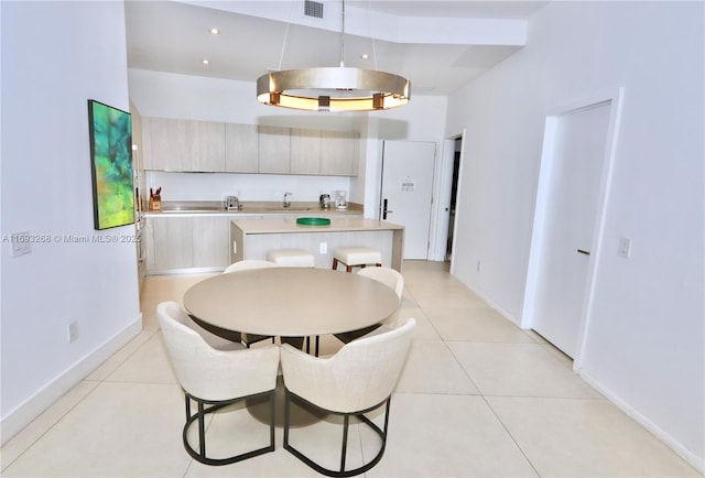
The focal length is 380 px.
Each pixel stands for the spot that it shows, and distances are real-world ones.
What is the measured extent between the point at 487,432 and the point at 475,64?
12.8 ft

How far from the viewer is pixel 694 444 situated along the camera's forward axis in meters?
2.00

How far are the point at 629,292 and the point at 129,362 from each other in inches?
138

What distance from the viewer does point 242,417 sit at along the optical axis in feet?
7.39

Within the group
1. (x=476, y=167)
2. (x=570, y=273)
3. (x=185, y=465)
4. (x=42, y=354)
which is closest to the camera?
(x=185, y=465)

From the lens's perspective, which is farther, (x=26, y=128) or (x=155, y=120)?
(x=155, y=120)

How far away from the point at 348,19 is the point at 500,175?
7.45ft

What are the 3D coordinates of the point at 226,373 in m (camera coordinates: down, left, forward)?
(0.61, 0.57, 1.74)

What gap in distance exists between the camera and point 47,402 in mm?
2260

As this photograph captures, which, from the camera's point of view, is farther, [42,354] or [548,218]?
[548,218]

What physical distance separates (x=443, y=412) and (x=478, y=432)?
0.78 feet

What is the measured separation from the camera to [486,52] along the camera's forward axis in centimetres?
399

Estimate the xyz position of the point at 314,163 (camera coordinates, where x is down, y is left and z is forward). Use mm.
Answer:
(-1172, 590, 5934)

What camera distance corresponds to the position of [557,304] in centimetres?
335

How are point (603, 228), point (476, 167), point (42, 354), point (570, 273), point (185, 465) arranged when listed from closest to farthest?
1. point (185, 465)
2. point (42, 354)
3. point (603, 228)
4. point (570, 273)
5. point (476, 167)

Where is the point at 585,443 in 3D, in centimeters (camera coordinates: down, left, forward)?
(115, -131, 215)

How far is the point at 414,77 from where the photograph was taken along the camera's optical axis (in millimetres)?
5031

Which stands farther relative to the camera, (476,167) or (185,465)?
(476,167)

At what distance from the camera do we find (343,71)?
6.27 ft

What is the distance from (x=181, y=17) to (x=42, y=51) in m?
1.49

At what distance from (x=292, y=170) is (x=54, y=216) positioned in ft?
12.3

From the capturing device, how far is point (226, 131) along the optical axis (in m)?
5.36

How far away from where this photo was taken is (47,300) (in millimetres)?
2252
